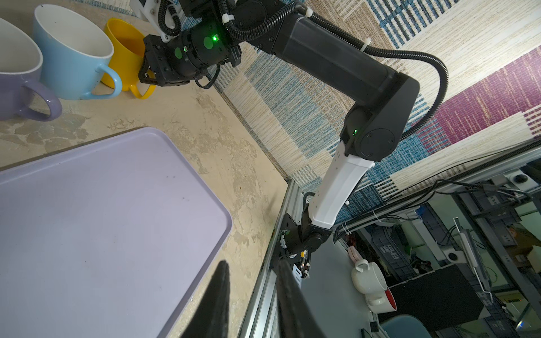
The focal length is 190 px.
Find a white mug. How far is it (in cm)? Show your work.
Position in the image: (367, 276)
Edges: (353, 283), (381, 272)
Span in the image = √((381 - 353)² + (283 - 272)²) = 30 px
Actual span ≈ 11.2 cm
Depth = focal length · actual span / span in the image = 190 · 11.2 / 30 = 70.9 cm
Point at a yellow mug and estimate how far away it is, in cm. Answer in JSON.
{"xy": [124, 35], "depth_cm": 36.6}
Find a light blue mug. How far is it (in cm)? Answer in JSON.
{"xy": [66, 54], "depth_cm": 25.3}
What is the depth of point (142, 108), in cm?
42.0
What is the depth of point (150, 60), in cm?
30.4
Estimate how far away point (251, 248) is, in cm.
45.1
